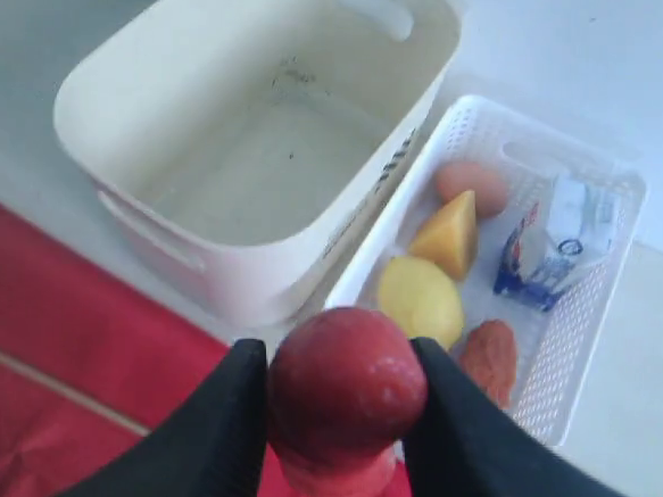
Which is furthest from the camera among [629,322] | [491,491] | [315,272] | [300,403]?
[629,322]

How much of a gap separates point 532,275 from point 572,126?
11.7cm

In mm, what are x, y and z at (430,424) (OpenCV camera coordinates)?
(16, 29, 93)

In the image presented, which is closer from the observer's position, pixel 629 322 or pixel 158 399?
pixel 158 399

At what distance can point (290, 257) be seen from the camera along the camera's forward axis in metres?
0.305

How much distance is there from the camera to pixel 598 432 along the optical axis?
15.53 inches

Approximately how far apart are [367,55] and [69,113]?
237mm

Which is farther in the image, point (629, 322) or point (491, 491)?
point (629, 322)

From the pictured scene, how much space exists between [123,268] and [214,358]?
0.334 ft

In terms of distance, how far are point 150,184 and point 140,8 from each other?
0.726 feet

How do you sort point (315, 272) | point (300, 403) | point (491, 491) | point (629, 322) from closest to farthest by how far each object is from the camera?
point (491, 491) → point (300, 403) → point (315, 272) → point (629, 322)

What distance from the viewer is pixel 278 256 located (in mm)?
298

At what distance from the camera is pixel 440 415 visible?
89 mm

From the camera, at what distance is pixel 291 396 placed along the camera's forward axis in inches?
3.78

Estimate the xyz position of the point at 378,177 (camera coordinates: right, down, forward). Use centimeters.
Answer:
(3.0, -4.6, 36.0)

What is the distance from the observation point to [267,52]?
1.594ft

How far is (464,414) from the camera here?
8.6 centimetres

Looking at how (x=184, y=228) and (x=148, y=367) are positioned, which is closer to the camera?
(x=148, y=367)

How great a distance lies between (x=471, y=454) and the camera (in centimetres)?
7.5

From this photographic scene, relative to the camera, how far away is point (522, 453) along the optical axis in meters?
0.076

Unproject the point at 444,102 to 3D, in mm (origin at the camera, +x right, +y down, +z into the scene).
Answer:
(93, -120, 459)

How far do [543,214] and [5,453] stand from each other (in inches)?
14.58

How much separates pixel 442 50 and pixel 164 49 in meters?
0.194
